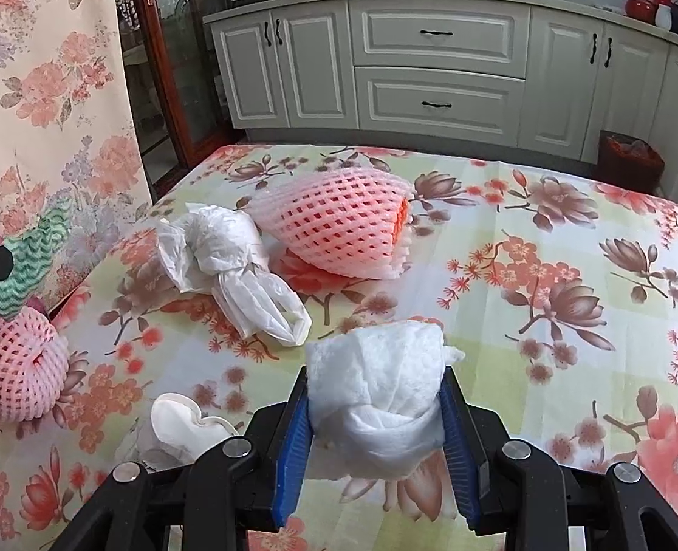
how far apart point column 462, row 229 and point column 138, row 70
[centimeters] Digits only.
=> 290.8
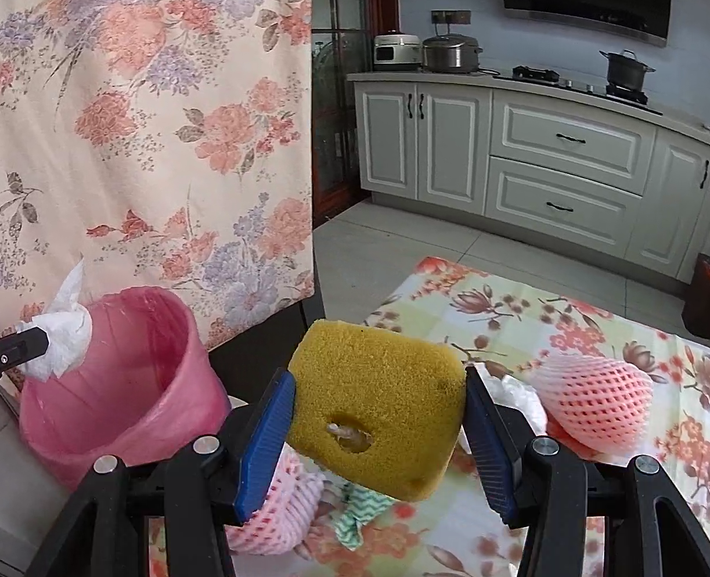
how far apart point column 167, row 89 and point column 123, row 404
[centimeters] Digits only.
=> 44.7
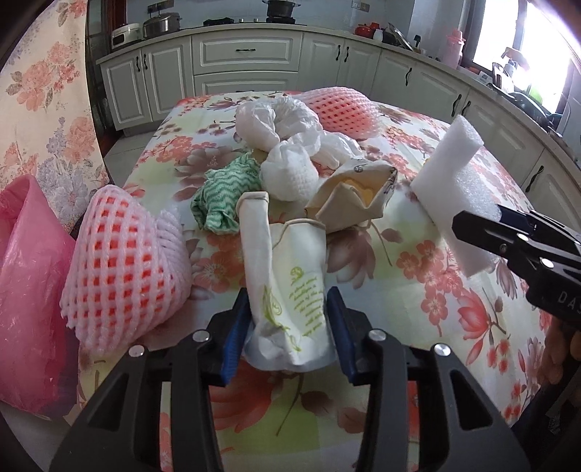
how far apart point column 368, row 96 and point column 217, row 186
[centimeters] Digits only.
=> 182.3
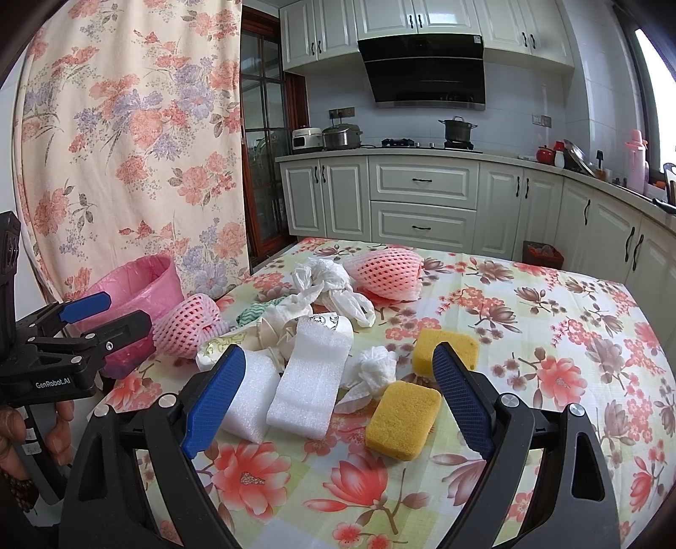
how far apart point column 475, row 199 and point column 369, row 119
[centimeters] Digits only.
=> 120.0
